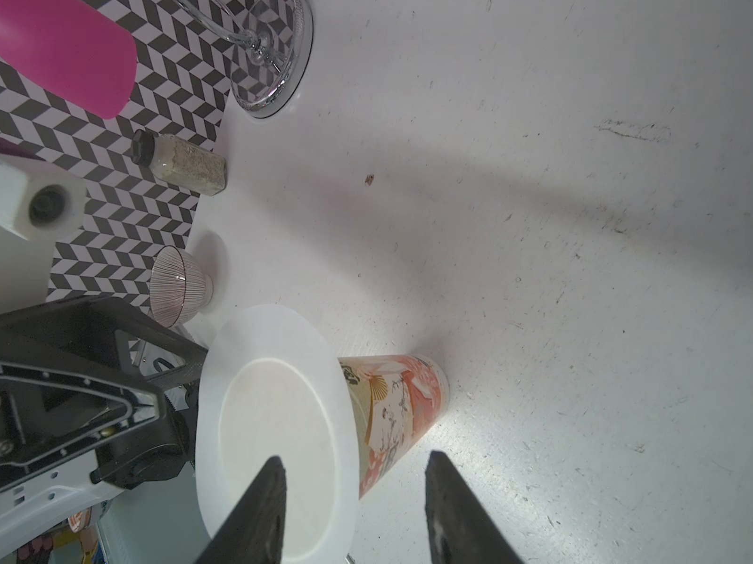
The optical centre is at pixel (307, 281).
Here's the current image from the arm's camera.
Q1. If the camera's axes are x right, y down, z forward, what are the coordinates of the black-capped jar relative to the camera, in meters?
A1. (-0.197, -0.160, 0.415)

